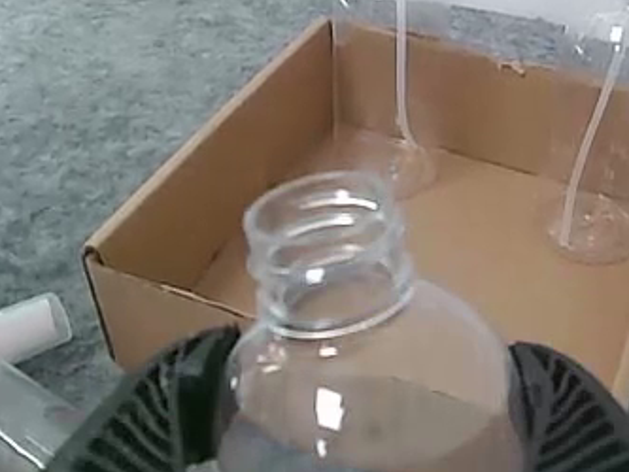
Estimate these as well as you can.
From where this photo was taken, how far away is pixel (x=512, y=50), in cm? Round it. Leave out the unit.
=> 41
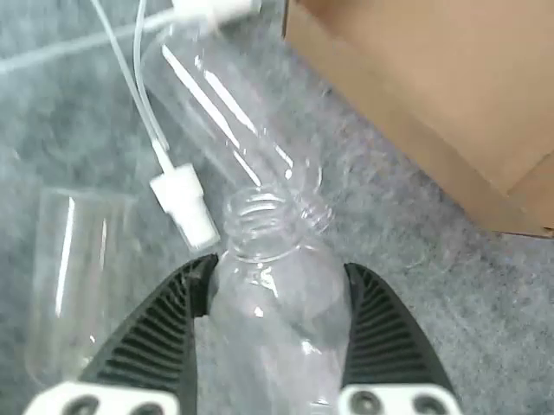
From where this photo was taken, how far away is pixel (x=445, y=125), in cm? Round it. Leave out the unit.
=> 23
